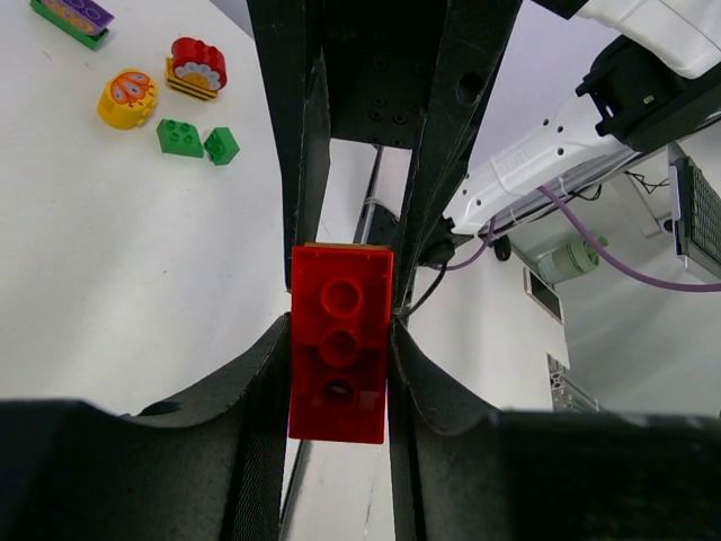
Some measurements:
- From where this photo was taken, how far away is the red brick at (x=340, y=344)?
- 136mm.
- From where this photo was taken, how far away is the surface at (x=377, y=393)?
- 138mm.
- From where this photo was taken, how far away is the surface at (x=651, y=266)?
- 1073mm.
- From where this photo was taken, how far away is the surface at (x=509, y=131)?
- 776mm.
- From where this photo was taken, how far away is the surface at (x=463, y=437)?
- 43mm.
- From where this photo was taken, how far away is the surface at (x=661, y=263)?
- 1065mm.
